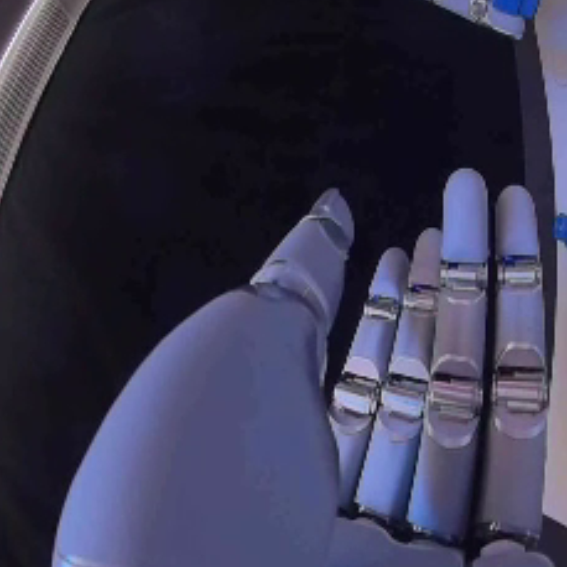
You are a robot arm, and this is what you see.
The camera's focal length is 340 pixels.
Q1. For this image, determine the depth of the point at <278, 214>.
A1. 65.3 cm

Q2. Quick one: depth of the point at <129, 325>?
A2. 67.8 cm

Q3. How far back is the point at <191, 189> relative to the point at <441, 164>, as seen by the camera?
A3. 13.7 cm

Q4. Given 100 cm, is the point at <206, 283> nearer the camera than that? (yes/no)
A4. Yes

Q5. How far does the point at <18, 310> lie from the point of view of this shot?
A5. 78.8 cm

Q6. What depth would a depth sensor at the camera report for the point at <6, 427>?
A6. 70.6 cm

